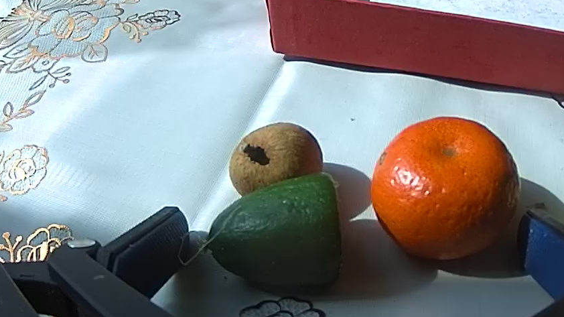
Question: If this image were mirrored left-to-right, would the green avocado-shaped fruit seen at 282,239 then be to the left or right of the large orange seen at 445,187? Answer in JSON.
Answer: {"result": "right"}

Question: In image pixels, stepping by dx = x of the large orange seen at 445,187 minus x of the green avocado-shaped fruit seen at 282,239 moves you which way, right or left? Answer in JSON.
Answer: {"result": "right"}

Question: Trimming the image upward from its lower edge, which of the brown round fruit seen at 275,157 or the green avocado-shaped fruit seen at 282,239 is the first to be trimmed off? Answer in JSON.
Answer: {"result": "the green avocado-shaped fruit"}

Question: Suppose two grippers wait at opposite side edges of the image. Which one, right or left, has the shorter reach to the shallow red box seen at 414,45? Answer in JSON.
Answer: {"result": "right"}

